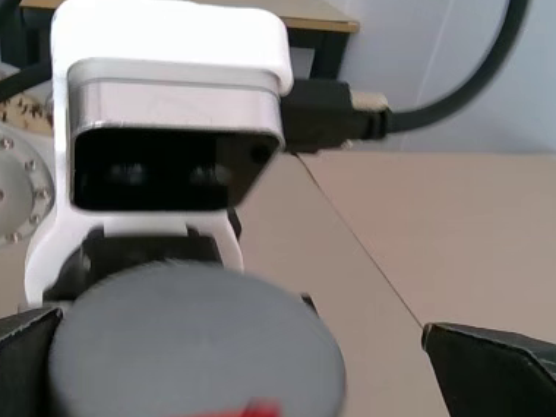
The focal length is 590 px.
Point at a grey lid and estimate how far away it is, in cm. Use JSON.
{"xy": [198, 378], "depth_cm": 8.7}
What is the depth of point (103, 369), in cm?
8.7
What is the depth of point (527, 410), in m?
0.075
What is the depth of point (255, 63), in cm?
10.9
